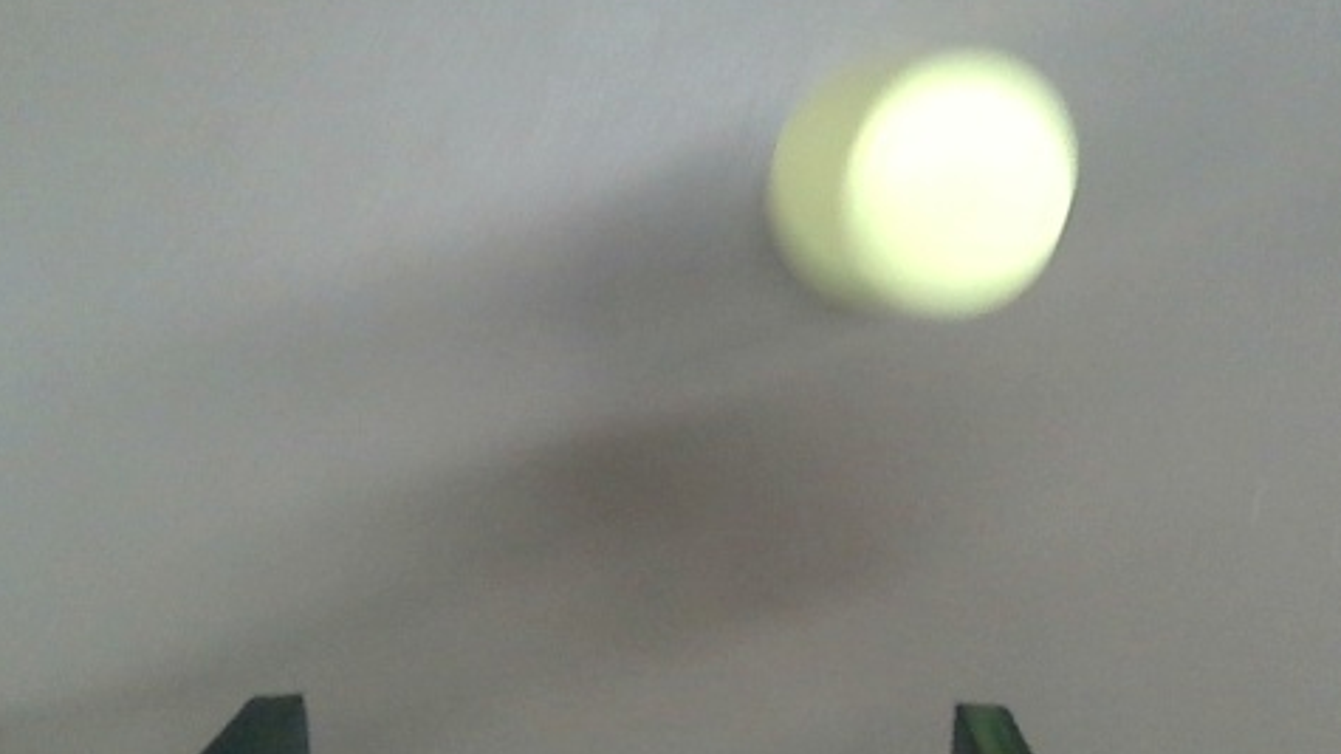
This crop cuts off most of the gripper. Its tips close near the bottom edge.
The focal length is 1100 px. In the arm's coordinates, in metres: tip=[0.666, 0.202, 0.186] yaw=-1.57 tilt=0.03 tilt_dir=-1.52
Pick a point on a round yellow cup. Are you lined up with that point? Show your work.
Round yellow cup: at (924, 184)
Spot straight below the gripper: (654, 448)
Error right in the picture ≈ 0.066 m
Error up in the picture ≈ 0.082 m
Picture right, in the arm's axes = (cos(yaw), sin(yaw)) = (cos(-1.57), sin(-1.57)) = (0.001, -1.000)
Picture up, in the arm's axes = (-sin(yaw), cos(yaw)) = (1.000, 0.001)
Move = error right × picture right + error up × picture up = 0.066 × (0.001, -1.000) + 0.082 × (1.000, 0.001) = (0.082, -0.066) m
Target = tip + move = (0.666, 0.202) + (0.082, -0.066) = (0.748, 0.136) m
Distance to move = √(0.082² + (-0.066)²) = 0.105 m
Lined up (within 0.02 m)? 0.105 ≥ 0.02, so no
